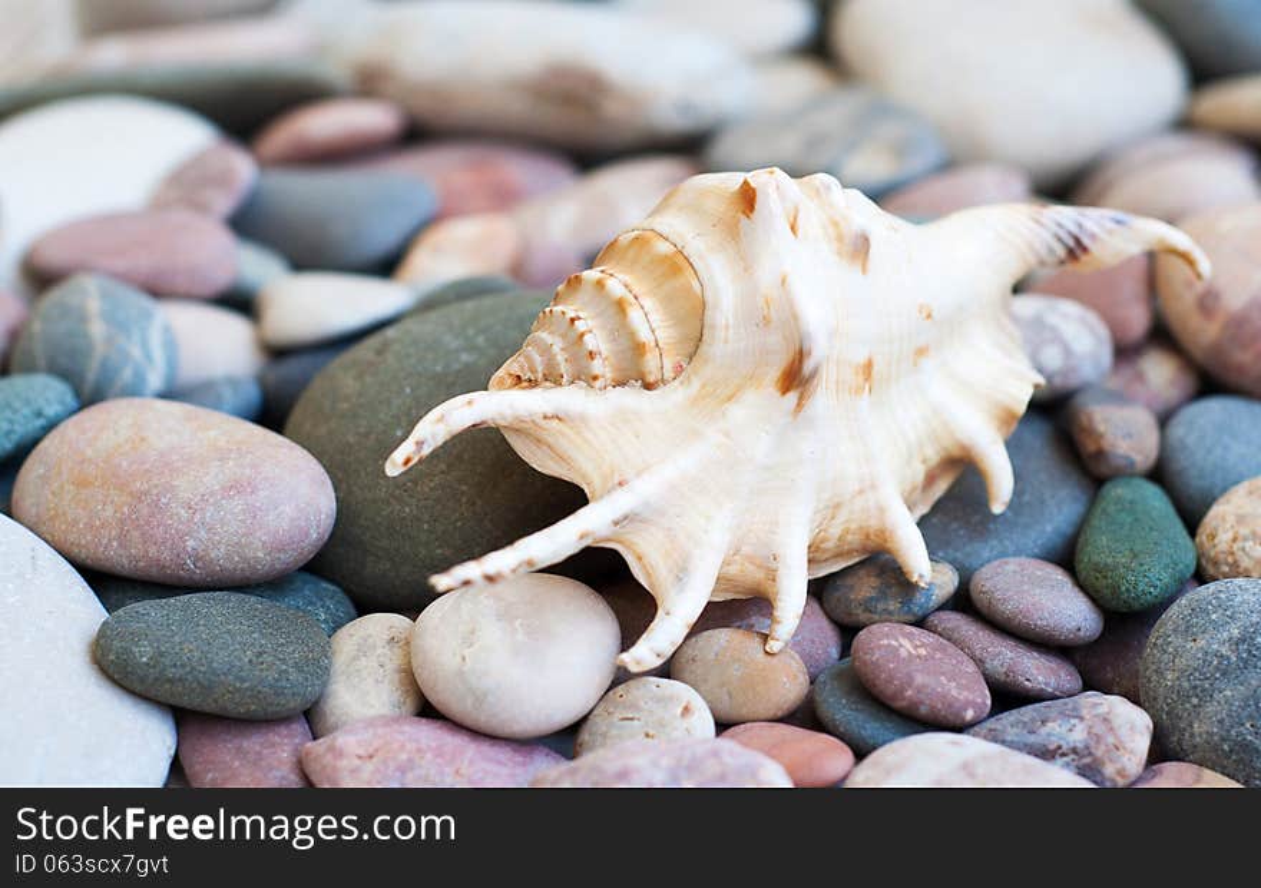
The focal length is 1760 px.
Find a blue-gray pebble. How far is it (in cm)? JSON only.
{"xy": [99, 340], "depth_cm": 32.1}
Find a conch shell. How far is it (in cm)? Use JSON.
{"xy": [775, 387], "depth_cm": 26.1}
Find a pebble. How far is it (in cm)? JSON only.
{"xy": [174, 496], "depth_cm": 27.3}
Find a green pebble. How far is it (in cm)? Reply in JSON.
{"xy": [1132, 547], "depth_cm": 28.2}
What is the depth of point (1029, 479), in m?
0.308
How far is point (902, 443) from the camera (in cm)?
27.7
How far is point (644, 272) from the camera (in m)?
0.268
